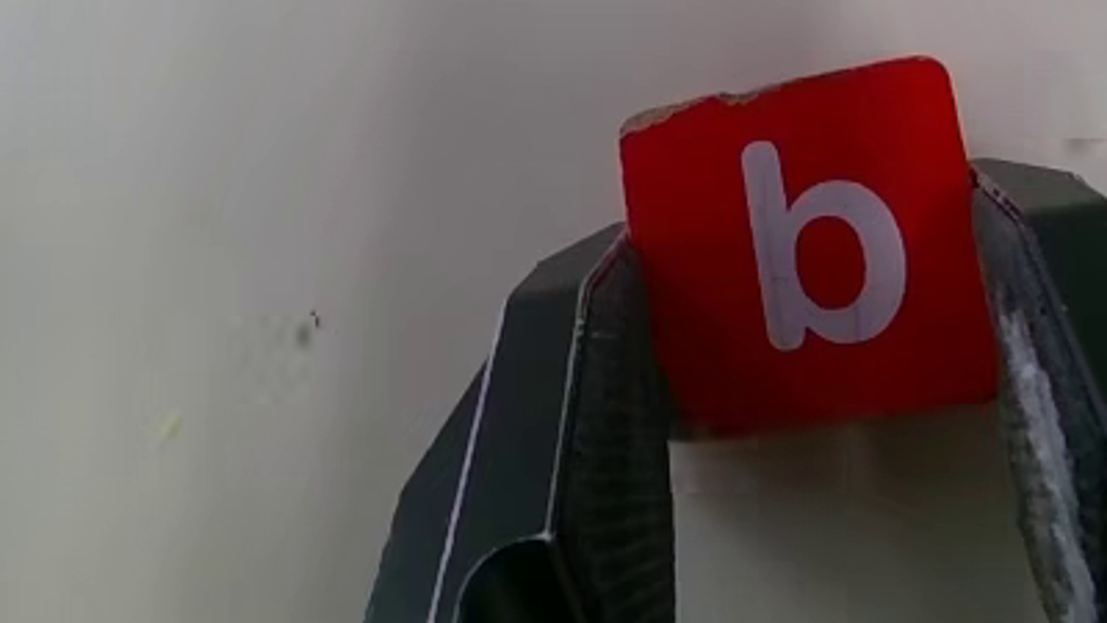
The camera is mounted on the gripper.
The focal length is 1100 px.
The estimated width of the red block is 29 millimeters.
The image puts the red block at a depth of 99 millimeters.
